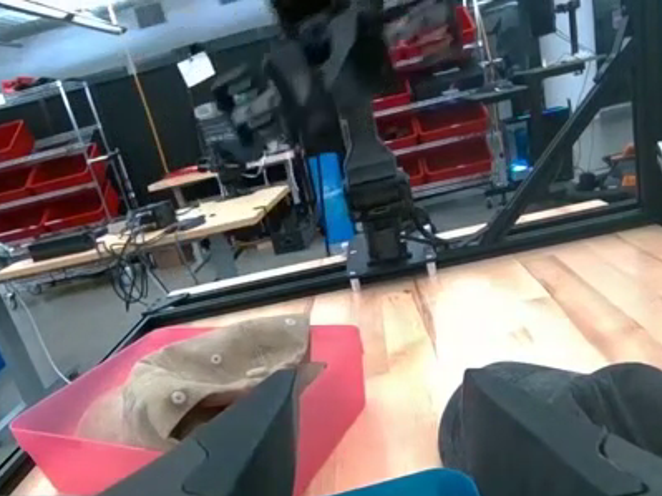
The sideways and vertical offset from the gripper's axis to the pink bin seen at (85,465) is 20 cm left and 20 cm down.
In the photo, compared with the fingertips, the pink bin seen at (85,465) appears lower.
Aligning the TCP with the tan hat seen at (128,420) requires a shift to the left.
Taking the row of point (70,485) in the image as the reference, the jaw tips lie above it.
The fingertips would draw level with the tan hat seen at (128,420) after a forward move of 23 cm.
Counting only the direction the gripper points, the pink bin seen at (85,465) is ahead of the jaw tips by 24 cm.
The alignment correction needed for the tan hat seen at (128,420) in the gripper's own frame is 15 cm left and 15 cm down.
